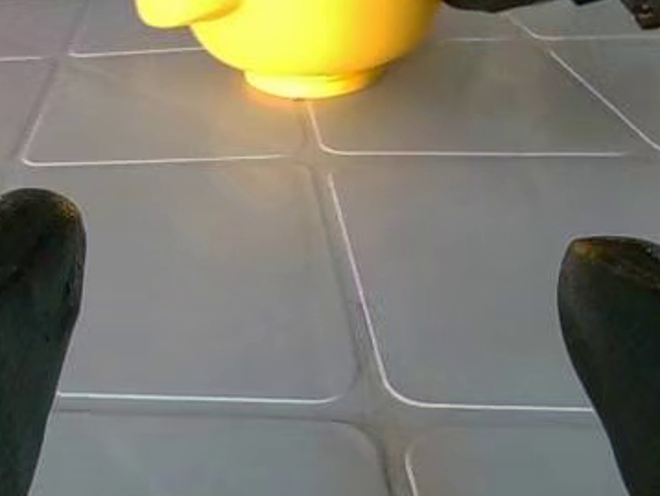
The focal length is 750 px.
[request] From where this photo was taken, how far away is the spot at pixel (x=310, y=100)? Roughly is fine.
[reply] 29 cm
[request] Let me know whether the spot at pixel (x=465, y=72) is farther from the camera than 20 cm. (yes/no)
[reply] yes
[request] What's the camera's distance to the spot at pixel (x=445, y=109)? Roughly is fine.
[reply] 28 cm
[request] the spot at pixel (x=314, y=279) further than 50 cm from cam
(yes/no)
[reply] no
[request] Let me know the depth of the spot at pixel (x=377, y=283). Roughly is fine.
[reply] 19 cm
[request] What's the depth to the spot at pixel (x=89, y=447)? Roughly is fine.
[reply] 15 cm
[request] At what distance from the camera does the spot at pixel (x=21, y=163) appear? Roughly is fine.
[reply] 26 cm
